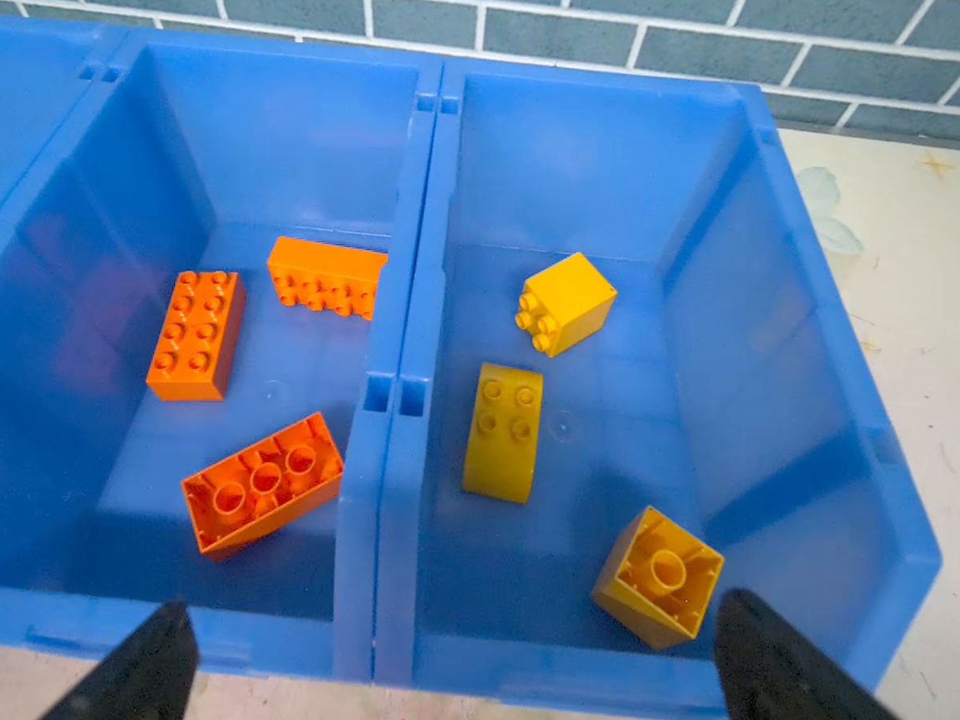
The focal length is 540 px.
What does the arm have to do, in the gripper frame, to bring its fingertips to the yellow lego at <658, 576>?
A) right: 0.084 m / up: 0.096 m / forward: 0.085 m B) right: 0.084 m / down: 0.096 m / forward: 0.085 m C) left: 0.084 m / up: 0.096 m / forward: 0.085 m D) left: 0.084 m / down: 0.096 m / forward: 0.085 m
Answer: B
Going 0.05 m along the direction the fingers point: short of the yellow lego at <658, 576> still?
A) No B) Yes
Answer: B
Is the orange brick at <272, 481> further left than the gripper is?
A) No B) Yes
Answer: B
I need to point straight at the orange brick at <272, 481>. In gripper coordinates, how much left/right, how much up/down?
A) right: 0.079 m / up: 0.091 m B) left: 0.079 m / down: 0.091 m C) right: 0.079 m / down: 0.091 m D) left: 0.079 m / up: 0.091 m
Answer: B
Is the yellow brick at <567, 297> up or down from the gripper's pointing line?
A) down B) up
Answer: A
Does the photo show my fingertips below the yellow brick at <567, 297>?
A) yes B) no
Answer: A
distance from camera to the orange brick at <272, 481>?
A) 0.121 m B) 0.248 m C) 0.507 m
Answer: B
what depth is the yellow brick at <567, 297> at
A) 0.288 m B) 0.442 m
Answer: A
